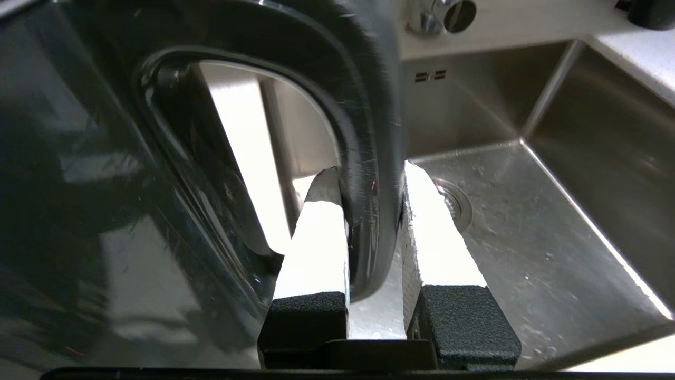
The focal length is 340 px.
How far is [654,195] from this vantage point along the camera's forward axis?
0.472 metres

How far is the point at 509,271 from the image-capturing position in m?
0.521

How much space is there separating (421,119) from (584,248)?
0.330 meters

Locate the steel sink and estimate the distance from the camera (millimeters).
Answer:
[528, 211], 588 millimeters

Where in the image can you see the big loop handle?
(364, 105)

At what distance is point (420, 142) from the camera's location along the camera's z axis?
0.619 m

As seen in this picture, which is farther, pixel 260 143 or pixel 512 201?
pixel 512 201

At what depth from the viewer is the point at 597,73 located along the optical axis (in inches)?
20.47

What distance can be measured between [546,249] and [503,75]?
0.936 ft

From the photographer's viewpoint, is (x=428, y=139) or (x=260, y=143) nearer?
(x=260, y=143)

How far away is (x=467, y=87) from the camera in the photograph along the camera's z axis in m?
0.544

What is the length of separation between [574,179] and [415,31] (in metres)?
0.374

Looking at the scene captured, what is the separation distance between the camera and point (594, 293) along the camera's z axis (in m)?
0.499

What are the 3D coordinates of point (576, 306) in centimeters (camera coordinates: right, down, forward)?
(34.0, 15.9, 48.8)

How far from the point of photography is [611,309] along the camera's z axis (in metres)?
0.486

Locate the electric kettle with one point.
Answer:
(95,184)

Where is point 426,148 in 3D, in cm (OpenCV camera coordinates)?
(16.4, -8.6, 63.7)

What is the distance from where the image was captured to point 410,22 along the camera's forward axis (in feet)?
1.633

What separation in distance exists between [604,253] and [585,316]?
0.396ft

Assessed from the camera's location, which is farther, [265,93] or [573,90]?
[573,90]
